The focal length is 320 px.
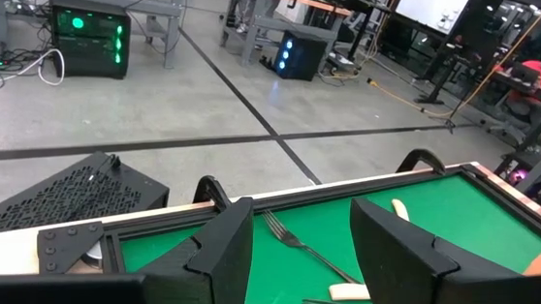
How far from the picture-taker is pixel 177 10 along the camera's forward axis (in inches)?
96.06

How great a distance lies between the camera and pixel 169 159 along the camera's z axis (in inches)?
69.24

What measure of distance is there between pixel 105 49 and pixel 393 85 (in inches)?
140.08

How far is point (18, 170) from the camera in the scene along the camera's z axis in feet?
4.570

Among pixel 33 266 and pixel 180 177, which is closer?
pixel 33 266

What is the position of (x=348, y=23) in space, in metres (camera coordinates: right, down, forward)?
(0.948, -1.559, 3.817)

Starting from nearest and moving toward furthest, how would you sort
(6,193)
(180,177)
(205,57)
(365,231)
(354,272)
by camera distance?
(365,231) < (354,272) < (6,193) < (180,177) < (205,57)

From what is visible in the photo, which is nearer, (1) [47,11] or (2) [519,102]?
(1) [47,11]

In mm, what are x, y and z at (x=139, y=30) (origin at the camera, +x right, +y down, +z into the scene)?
(-1289, -1193, 3095)

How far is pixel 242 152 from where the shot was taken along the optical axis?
2.018 metres

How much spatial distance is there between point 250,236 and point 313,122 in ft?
8.565

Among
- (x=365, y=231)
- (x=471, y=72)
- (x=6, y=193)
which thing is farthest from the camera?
(x=471, y=72)

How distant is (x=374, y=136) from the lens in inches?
109.71

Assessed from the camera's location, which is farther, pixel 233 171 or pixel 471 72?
pixel 471 72

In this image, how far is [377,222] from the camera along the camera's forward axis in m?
0.084

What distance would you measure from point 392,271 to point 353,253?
0.433 m

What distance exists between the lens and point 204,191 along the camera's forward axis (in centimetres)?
47.1

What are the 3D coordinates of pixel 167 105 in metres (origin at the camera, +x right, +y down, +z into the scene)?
(-0.726, -0.330, 2.221)

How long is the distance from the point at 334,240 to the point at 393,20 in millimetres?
5592

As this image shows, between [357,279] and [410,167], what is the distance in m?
0.481

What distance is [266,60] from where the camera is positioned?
3.455 metres

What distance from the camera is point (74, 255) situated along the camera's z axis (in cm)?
32.9

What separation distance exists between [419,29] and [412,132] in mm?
2354
